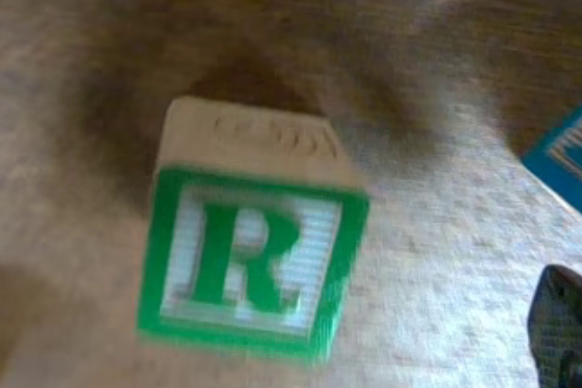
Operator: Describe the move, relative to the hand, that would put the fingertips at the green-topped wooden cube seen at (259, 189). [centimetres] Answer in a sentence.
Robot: The green-topped wooden cube seen at (259, 189) is 0.6cm right, 2.7cm up and 0.5cm back.
